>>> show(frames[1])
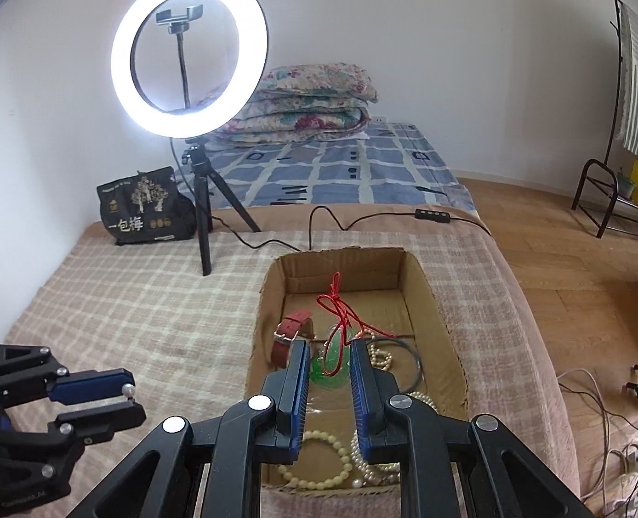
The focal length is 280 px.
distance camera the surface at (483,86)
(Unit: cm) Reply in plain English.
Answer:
From the lens, the surface at (483,86) is about 112.9 cm away.
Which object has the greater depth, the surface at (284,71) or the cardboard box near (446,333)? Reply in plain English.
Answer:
Of the pair the surface at (284,71) and the cardboard box near (446,333), the one farther out is the surface at (284,71).
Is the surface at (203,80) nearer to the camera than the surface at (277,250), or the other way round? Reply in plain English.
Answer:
Checking the surface at (277,250) against the surface at (203,80), the one with less depth is the surface at (277,250).
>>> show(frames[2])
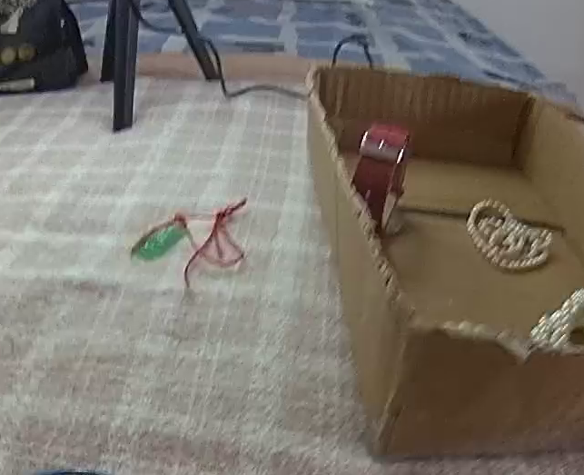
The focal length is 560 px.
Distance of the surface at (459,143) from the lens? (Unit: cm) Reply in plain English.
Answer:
Looking through the camera, the surface at (459,143) is about 38.4 cm away.
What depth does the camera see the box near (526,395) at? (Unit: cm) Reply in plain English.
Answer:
The z-distance from the camera to the box near (526,395) is 16.2 cm.
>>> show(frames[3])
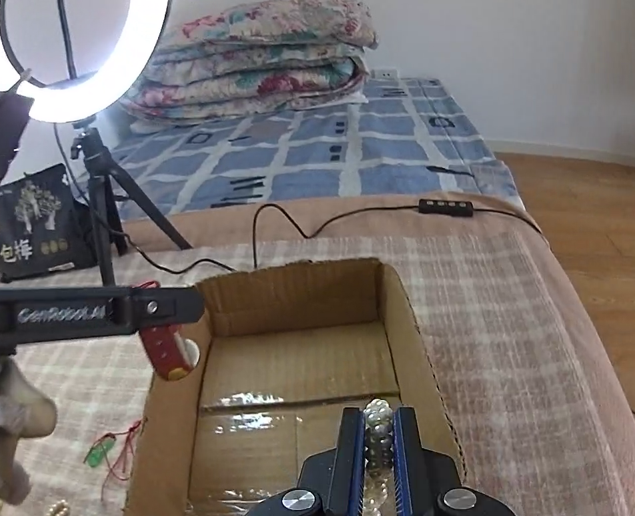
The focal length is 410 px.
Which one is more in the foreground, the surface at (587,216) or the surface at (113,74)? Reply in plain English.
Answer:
In this photo, of the surface at (587,216) and the surface at (113,74), the one closer to the camera is the surface at (113,74).
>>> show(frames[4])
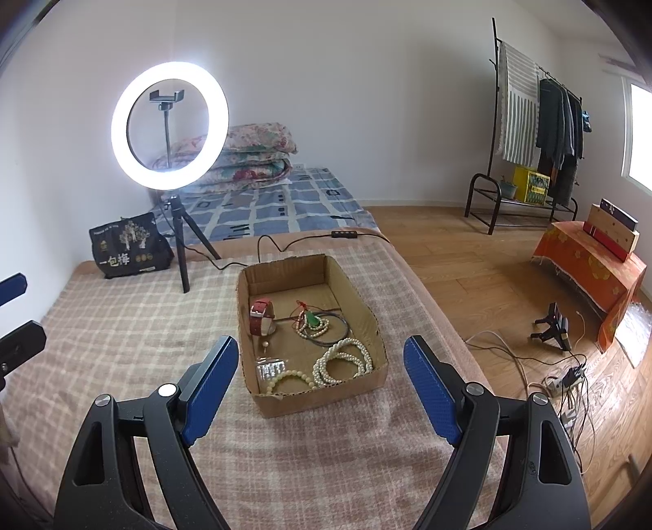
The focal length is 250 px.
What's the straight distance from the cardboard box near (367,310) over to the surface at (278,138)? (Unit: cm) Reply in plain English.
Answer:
A string stretched from the cardboard box near (367,310) to the surface at (278,138) would measure 96.3 cm.
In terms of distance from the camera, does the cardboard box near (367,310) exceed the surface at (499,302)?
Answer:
No.
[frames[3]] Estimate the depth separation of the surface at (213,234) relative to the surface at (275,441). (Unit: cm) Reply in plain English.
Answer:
Depth-wise, the surface at (213,234) exceeds the surface at (275,441) by 25.3 cm.
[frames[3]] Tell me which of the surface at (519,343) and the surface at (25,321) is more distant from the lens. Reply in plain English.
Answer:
Ranking the surface at (519,343) and the surface at (25,321) by depth, the farther comes out as the surface at (519,343).
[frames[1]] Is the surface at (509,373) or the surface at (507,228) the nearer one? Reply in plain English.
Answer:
Of the surface at (509,373) and the surface at (507,228), the camera is closer to the surface at (509,373).
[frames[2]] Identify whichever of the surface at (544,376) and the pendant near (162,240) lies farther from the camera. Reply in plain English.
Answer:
Comparing the pendant near (162,240) and the surface at (544,376), the more distant object is the pendant near (162,240).
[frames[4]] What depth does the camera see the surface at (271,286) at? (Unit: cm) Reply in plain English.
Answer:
The range from the camera to the surface at (271,286) is 45.7 cm.
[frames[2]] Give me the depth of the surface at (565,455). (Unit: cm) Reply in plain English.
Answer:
The surface at (565,455) has a depth from the camera of 18.9 cm.
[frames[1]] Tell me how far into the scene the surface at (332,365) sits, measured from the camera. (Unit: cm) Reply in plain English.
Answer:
The surface at (332,365) lies at roughly 11.5 cm from the camera.
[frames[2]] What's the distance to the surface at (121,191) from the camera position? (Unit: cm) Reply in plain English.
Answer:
The z-distance from the camera to the surface at (121,191) is 32.7 cm.
